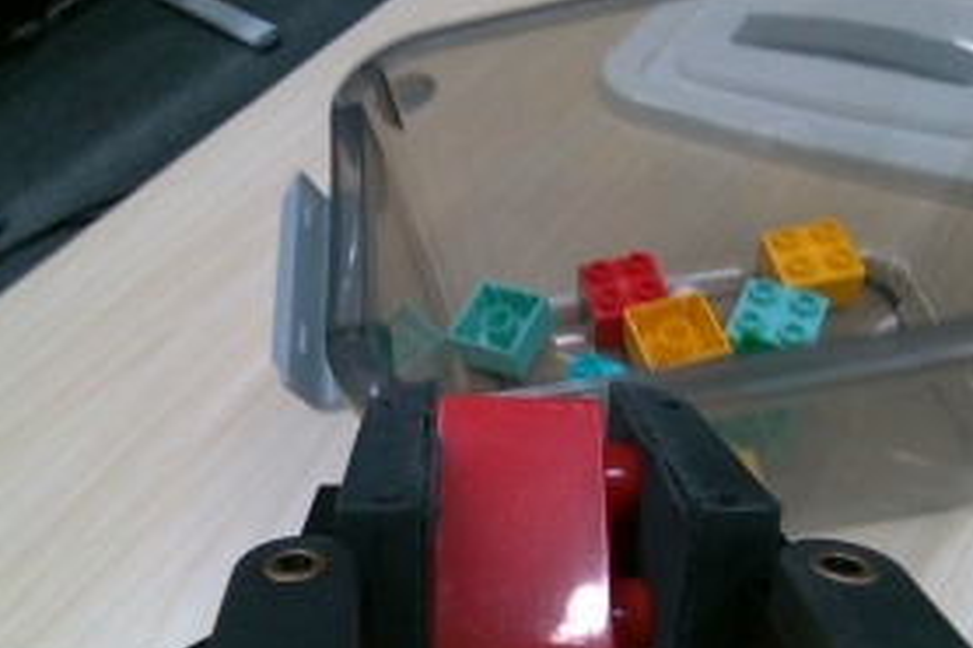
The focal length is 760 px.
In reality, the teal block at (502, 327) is 4cm wide.
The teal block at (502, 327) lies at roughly 32cm from the camera.
